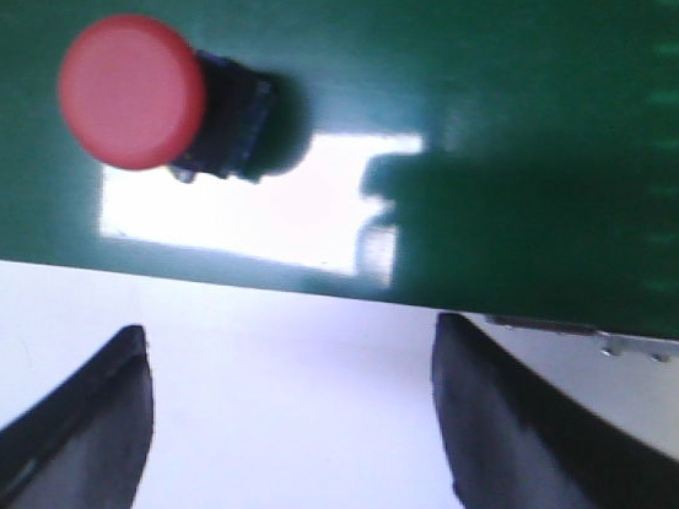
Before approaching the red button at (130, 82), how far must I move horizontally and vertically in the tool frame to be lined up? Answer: Shift 4.3 cm left and 4.5 cm up.
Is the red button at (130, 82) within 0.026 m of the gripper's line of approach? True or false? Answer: False
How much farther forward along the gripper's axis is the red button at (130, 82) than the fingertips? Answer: It's 5.6 cm.
